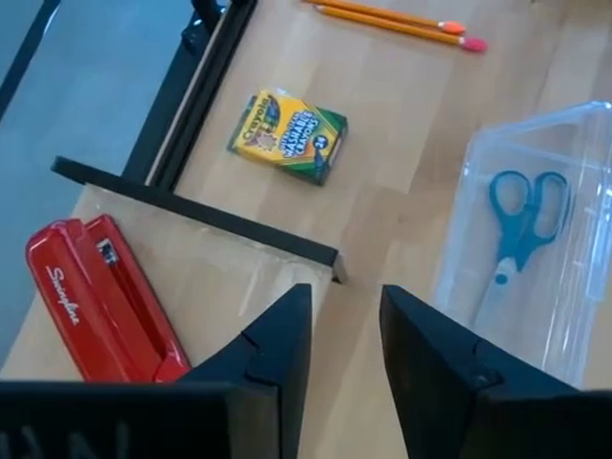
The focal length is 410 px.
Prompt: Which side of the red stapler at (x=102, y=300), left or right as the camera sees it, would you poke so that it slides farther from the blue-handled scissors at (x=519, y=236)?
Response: right

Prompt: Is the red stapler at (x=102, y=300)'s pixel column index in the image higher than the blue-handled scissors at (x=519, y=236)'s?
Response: no

